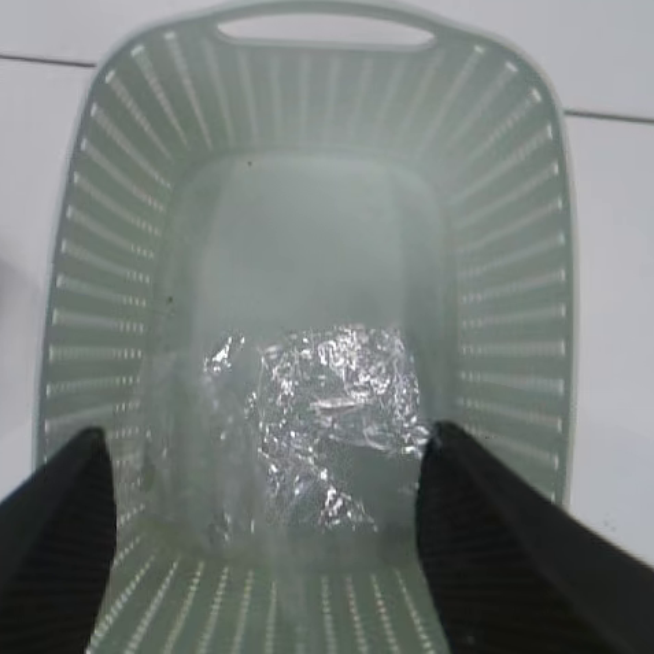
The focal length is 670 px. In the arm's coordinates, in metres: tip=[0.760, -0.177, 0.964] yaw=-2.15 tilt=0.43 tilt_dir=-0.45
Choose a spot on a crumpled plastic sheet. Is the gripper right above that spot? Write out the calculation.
Crumpled plastic sheet: at (314, 413)
Going straight down, the gripper lands at: (276, 363)
Gap right in the picture ~ 0.016 m
Gap up in the picture ~ -0.021 m
Picture right, in the arm's axes = (cos(yaw), sin(yaw)) = (cos(-2.15), sin(-2.15)) = (-0.547, -0.837)
Picture up, in the arm's axes = (-sin(yaw), cos(yaw)) = (0.837, -0.547)
Move = gap right * picture right + gap up * picture up = 0.016 * (-0.547, -0.837) + (-0.021) * (0.837, -0.547) = (-0.026, -0.002) m
Target = tip + move = (0.760, -0.177) + (-0.026, -0.002) = (0.734, -0.179) m
Length of the move = sqrt((-0.026)**2 + (-0.002)**2) = 0.026 m
Lined up (within 0.02 m)? 0.026 >= 0.02, so no
